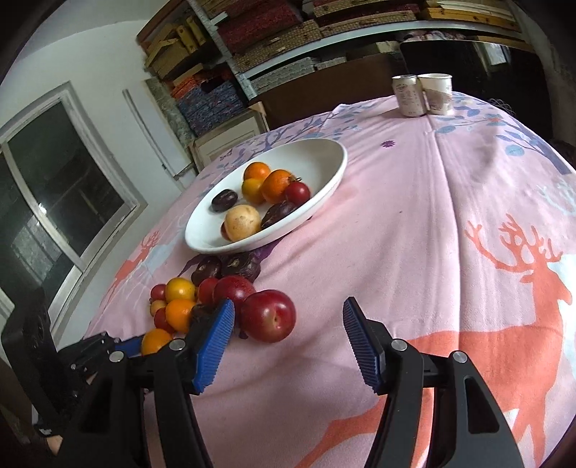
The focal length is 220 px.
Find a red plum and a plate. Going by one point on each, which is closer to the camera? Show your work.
Red plum: at (268, 317), depth ≈ 14.1 cm
Plate: at (324, 173), depth ≈ 29.2 cm
Depths: 14.1 < 29.2
Answer: red plum
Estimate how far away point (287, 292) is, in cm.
19.1
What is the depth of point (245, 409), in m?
0.120
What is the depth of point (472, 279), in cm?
11.6
